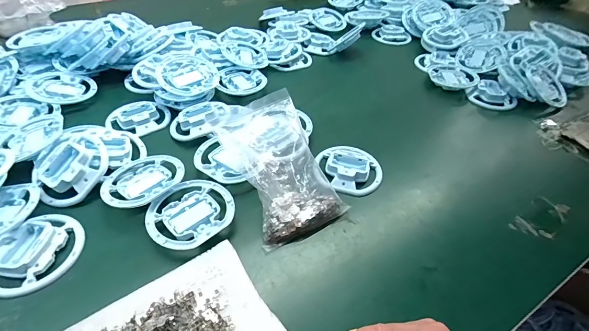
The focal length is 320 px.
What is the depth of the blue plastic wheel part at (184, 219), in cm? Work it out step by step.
Endpoints: (145, 214), (234, 214)
Physical size ≈ 11.3 cm
Size in the image = 234 − 145 = 89 px
Depth = focal length × physical size / size in the image = 320 × 11.3 / 89 = 40.6 cm
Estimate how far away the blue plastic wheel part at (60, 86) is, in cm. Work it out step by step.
Endpoints: (24, 84), (96, 91)
Physical size ≈ 13.5 cm
Size in the image = √((96 − 24)² + (91 − 84)²) = 72 px
Depth = focal length × physical size / size in the image = 320 × 13.5 / 72 = 60.0 cm
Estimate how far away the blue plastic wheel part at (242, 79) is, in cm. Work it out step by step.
Endpoints: (219, 73), (268, 81)
Physical size ≈ 9.8 cm
Size in the image = √((268 − 219)² + (81 − 73)²) = 50 px
Depth = focal length × physical size / size in the image = 320 × 9.8 / 50 = 62.7 cm
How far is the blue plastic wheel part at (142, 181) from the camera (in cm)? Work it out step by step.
Endpoints: (106, 203), (178, 158)
Physical size ≈ 11.8 cm
Size in the image = √((178 − 106)² + (203 − 158)²) = 85 px
Depth = focal length × physical size / size in the image = 320 × 11.8 / 85 = 44.4 cm
